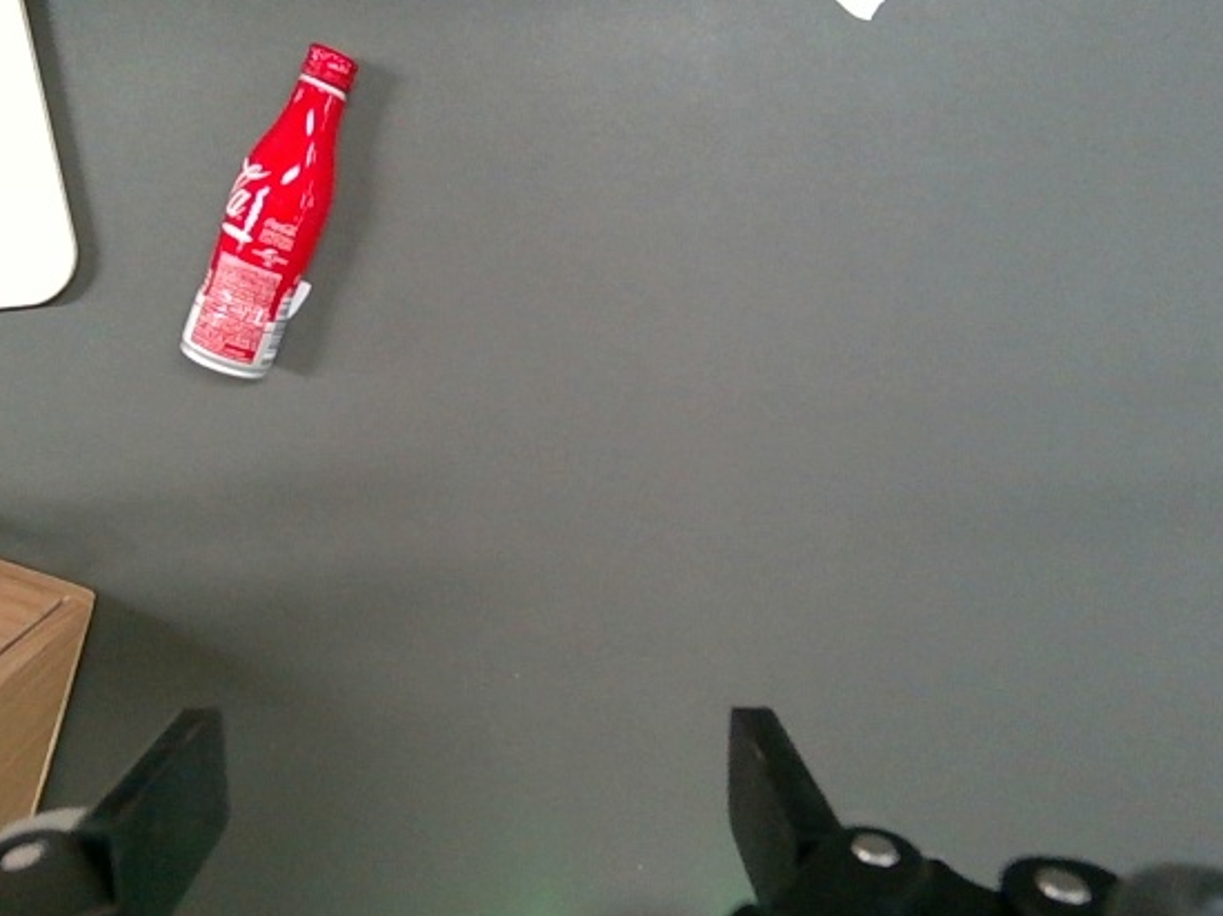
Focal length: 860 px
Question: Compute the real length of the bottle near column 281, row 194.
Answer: approx. 7.3 in

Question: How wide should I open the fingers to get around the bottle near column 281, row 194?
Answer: approx. 2.0 in

